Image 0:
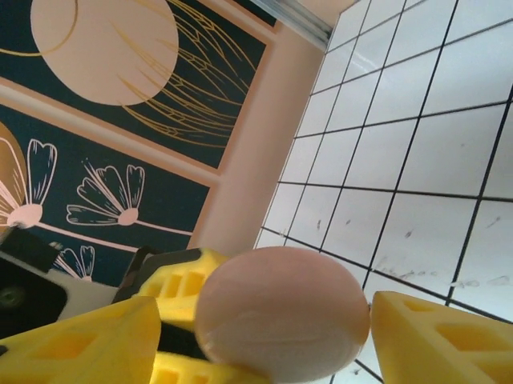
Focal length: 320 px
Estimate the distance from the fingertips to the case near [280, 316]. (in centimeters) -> I estimate 1.8cm.
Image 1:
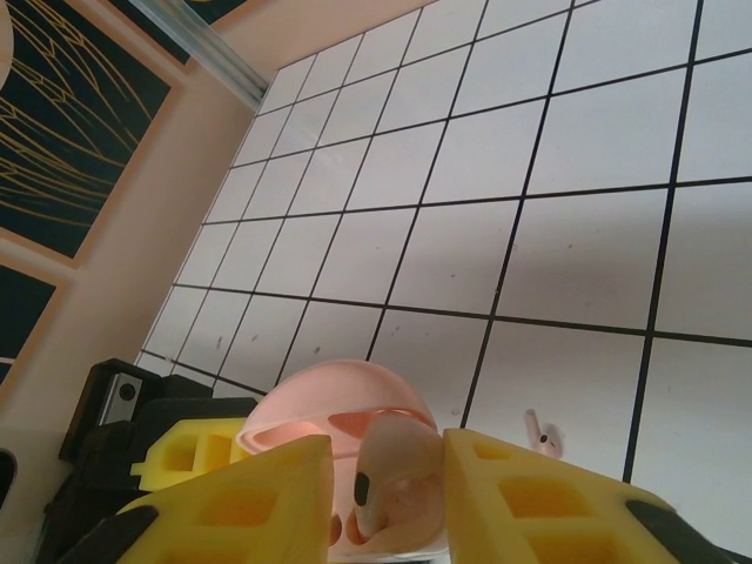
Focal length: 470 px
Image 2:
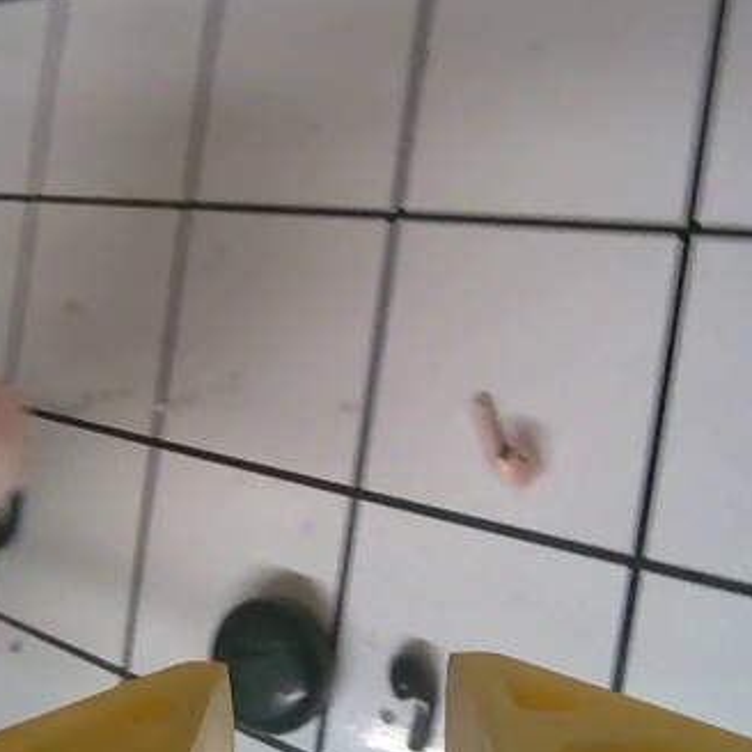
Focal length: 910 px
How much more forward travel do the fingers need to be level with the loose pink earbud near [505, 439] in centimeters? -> About 18.6cm along the axis.
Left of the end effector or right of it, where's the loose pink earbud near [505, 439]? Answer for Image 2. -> Confirmed: right.
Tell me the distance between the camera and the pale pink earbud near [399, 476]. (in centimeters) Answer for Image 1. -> It's roughly 8.7cm from the lens.
